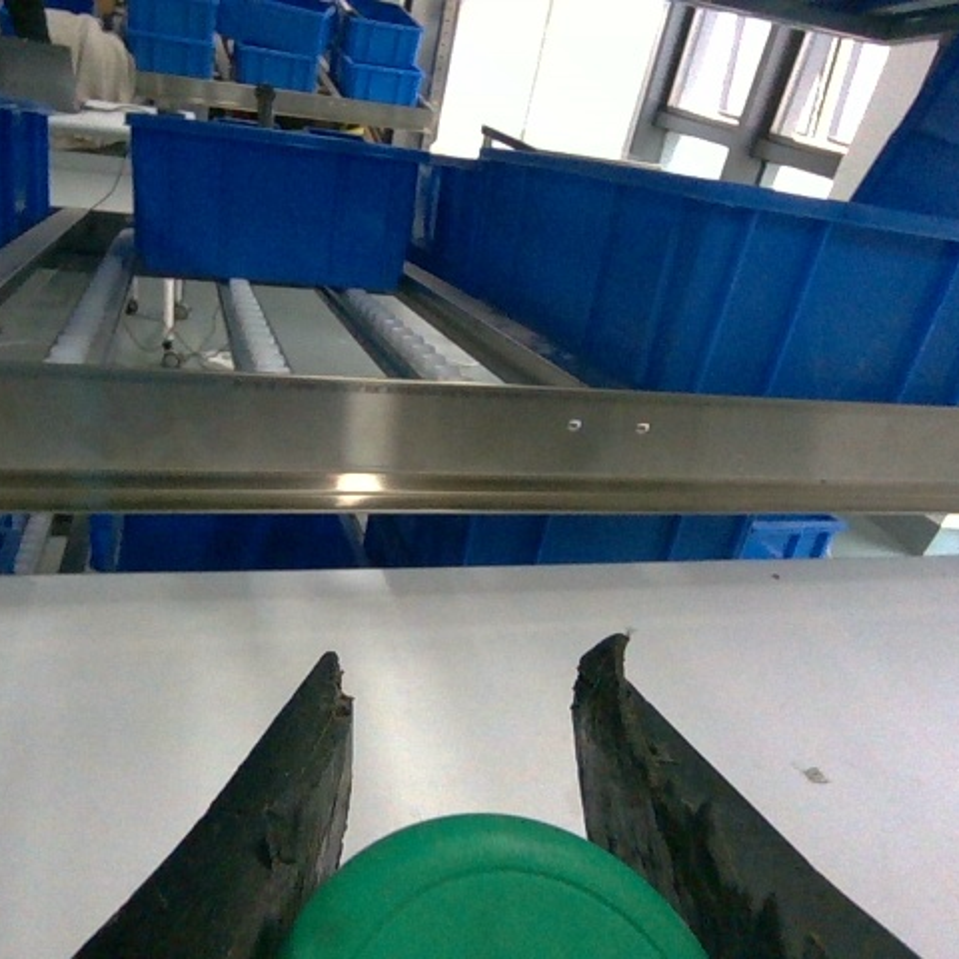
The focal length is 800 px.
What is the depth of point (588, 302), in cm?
71.6
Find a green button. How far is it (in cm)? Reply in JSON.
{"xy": [460, 888], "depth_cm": 6.7}
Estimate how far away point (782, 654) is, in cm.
63.3
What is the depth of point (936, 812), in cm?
51.7
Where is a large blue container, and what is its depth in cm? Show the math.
Location: (232, 200)
Opposite edges: (135, 193), (410, 219)
Span in the image = sqrt((410 - 135)^2 + (219 - 193)^2) = 276 px
Real span ≈ 32.5 cm
Distance = focal length * real span / span in the image = 800 * 32.5 / 276 = 94.2 cm
